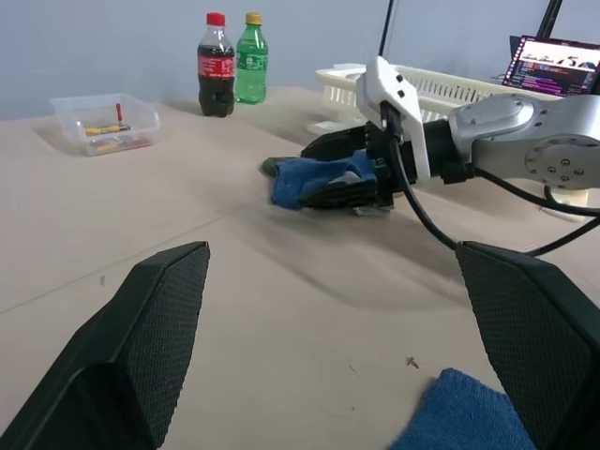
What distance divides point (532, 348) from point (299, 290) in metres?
0.200

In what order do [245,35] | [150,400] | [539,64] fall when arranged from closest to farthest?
[150,400]
[245,35]
[539,64]

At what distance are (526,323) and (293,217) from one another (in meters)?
0.287

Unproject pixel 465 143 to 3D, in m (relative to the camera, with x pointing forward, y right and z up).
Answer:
(0.294, 0.130, 0.070)

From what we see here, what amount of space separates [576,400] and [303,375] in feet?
0.518

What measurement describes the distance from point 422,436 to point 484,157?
218 mm

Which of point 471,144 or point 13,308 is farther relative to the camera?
point 471,144

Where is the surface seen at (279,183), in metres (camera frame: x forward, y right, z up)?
(0.373, -0.023, 0.048)

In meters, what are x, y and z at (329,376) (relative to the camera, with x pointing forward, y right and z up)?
(0.203, 0.015, -0.081)

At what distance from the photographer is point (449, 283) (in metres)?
0.285

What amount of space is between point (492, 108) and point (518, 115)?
0.82 inches

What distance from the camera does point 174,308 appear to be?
78 millimetres

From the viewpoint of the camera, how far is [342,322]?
24.1cm

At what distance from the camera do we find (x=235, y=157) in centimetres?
47.7

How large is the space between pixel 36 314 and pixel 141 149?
298 mm

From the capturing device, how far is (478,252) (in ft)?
0.306

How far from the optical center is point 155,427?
6.7 cm

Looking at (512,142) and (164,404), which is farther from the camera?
(512,142)

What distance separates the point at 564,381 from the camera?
0.062 metres

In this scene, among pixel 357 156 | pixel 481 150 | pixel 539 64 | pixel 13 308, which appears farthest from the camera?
pixel 539 64

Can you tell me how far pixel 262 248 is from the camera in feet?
0.999

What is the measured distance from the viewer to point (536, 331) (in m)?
0.069

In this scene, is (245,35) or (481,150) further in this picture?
(245,35)
